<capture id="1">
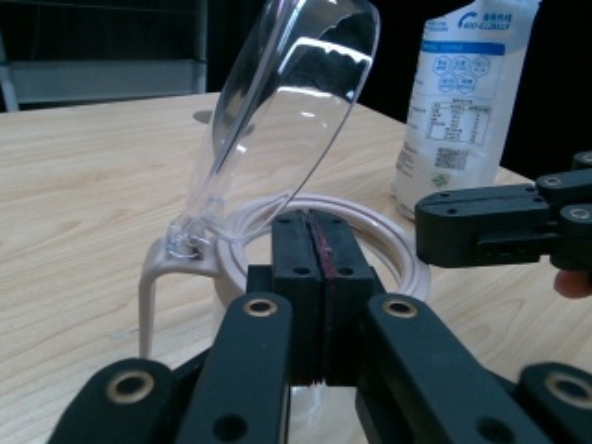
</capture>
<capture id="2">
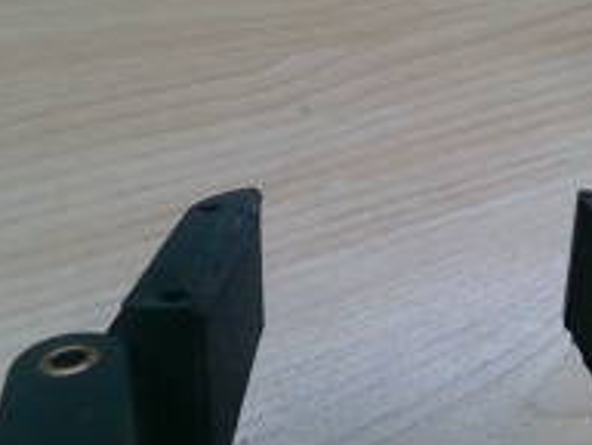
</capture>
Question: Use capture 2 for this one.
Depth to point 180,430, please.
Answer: 0.076m

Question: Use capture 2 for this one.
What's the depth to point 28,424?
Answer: 0.059m

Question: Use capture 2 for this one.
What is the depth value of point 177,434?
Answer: 0.077m

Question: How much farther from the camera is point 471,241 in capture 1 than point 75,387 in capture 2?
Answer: 0.113m

